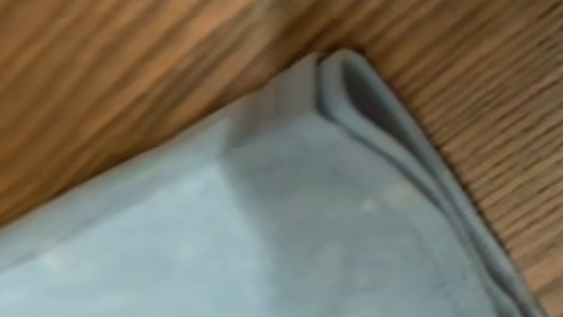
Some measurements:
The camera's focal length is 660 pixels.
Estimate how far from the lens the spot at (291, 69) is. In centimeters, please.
about 15.4 cm
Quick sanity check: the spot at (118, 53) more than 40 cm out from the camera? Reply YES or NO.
NO
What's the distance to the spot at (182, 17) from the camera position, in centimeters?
about 15.4 cm
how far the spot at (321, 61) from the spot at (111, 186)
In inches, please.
about 2.8 in
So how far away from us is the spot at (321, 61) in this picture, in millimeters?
about 150 mm
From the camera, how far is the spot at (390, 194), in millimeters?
about 162 mm
